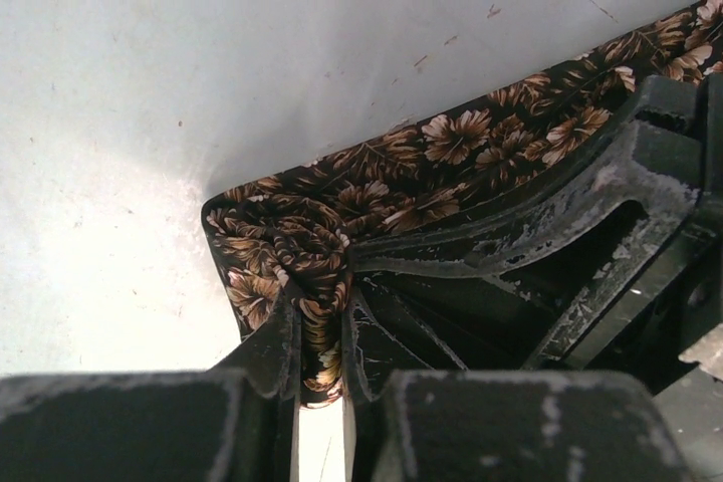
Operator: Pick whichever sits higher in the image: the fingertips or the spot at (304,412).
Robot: the fingertips
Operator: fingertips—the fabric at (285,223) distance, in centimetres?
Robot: 2.8 cm
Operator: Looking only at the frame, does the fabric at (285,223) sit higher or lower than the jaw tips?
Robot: higher
